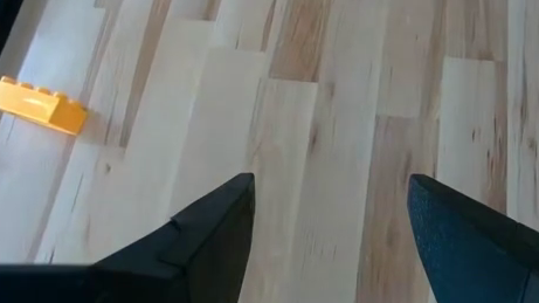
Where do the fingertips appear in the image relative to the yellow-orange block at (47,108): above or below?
Below

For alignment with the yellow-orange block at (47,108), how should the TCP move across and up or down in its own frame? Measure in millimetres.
Left: 191 millimetres, then down: 22 millimetres

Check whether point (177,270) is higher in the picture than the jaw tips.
No

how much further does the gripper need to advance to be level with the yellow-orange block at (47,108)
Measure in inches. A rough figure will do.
6 inches

